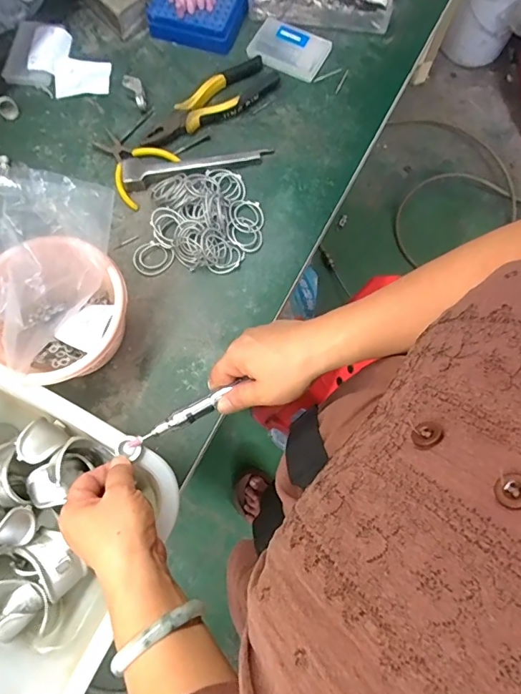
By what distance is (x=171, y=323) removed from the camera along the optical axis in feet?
1.702

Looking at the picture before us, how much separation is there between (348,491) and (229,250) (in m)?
0.391

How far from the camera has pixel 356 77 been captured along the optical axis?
59.0 centimetres

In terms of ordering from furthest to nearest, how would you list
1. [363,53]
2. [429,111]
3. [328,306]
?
[429,111], [328,306], [363,53]

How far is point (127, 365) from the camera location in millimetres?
506

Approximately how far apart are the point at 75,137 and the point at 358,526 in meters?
0.600

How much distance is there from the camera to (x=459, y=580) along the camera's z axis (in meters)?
0.147

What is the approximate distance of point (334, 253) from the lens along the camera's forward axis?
1335 mm

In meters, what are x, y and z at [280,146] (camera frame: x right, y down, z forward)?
(0.026, -0.256, 0.573)

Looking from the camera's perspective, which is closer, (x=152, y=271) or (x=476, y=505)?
(x=476, y=505)

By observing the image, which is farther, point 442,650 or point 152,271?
point 152,271

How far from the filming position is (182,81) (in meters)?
0.604

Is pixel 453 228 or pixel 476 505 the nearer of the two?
pixel 476 505

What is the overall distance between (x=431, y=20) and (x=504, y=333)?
59.1cm

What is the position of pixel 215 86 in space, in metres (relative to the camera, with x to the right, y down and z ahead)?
(-0.059, -0.338, 0.584)

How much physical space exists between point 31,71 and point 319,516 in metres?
0.682

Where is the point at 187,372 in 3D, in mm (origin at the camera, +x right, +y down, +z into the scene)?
(-81, 28, 503)

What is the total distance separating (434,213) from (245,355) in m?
1.246

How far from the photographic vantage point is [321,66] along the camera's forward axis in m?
0.591

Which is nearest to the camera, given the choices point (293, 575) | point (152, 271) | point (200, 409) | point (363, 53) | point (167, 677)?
point (293, 575)

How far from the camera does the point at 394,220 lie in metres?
1.384

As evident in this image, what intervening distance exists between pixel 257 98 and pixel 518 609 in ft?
2.006

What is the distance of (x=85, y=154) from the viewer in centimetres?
57.8
